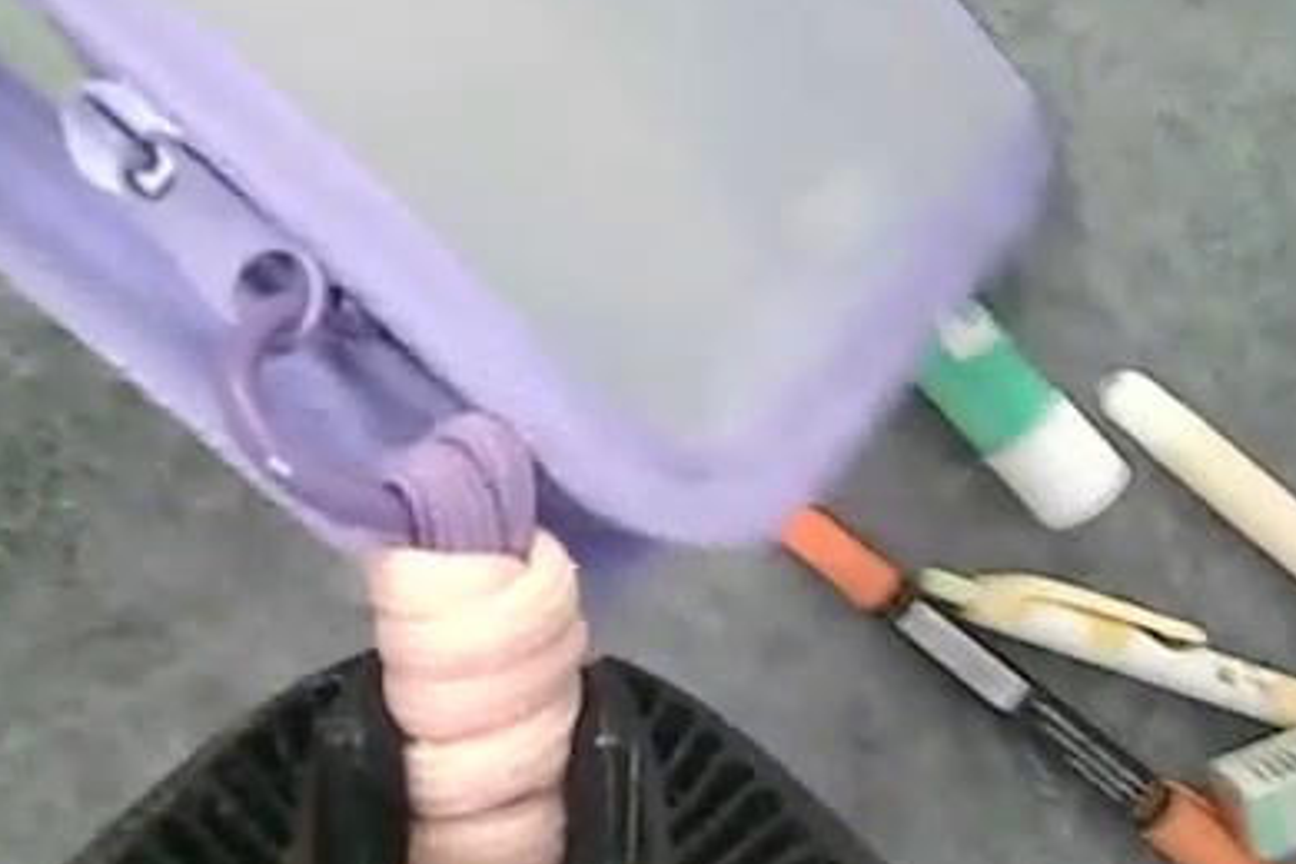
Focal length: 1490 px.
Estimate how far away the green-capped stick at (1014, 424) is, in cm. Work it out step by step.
Real size ≈ 1.9 cm
Endpoints: (982, 455), (1055, 387)
Apparent size = √((1055 - 982)² + (455 - 387)²) = 100 px
Distance = focal length · real size / apparent size = 1490 · 1.9 / 100 = 28.3 cm
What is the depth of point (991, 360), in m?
0.29
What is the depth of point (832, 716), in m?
0.30
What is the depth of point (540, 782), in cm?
12.1
